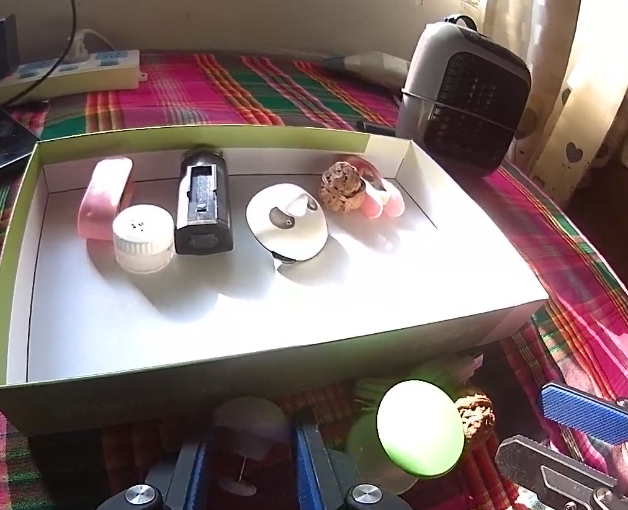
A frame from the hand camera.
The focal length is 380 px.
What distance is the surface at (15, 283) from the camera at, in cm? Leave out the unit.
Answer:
11
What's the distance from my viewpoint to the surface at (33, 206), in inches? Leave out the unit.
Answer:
6
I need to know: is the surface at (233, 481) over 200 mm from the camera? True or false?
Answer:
False
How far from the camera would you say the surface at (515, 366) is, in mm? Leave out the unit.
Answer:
183
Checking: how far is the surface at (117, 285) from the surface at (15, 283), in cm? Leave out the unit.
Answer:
5
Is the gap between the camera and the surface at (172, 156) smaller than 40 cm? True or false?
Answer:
True
